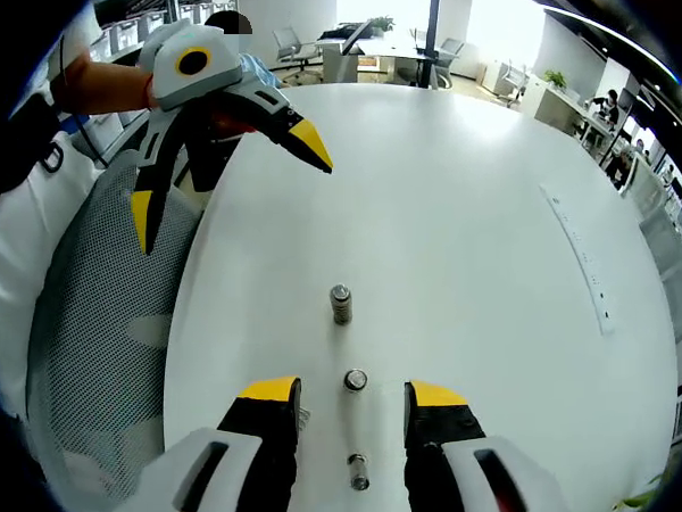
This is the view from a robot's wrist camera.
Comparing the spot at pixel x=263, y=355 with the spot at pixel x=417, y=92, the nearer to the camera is the spot at pixel x=263, y=355.
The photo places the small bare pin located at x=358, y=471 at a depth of 0.140 m.
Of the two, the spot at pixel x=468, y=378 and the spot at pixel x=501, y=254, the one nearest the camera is the spot at pixel x=468, y=378.
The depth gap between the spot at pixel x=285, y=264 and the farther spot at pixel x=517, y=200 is 0.058 m.
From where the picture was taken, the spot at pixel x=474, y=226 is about 0.274 m away.
